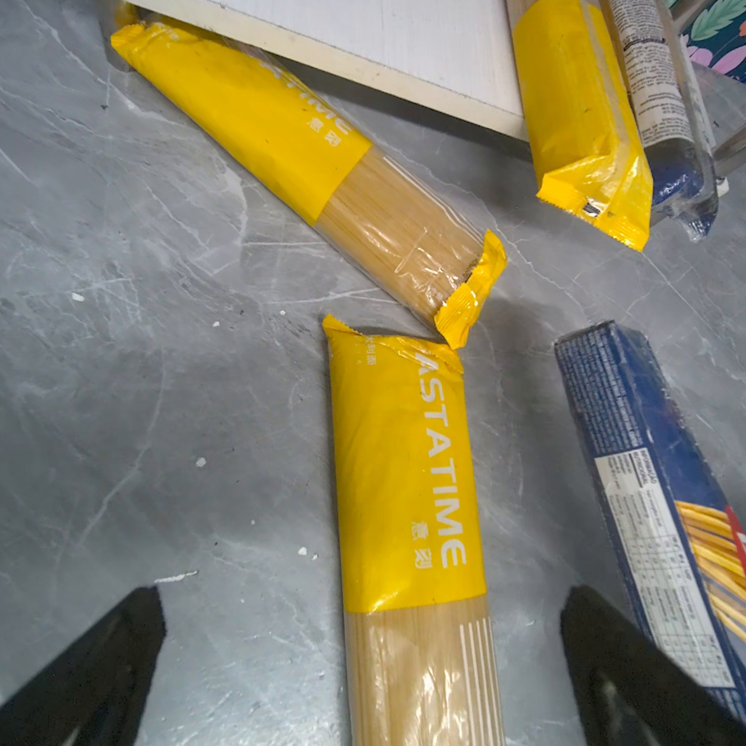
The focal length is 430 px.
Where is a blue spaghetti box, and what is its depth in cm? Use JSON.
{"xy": [706, 609], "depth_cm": 18.4}
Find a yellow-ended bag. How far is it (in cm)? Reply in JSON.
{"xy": [419, 628], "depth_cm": 21.1}
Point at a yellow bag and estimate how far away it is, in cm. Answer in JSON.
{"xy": [376, 212], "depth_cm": 27.1}
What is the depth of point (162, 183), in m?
0.259
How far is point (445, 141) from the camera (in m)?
0.356
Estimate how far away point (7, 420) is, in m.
0.200
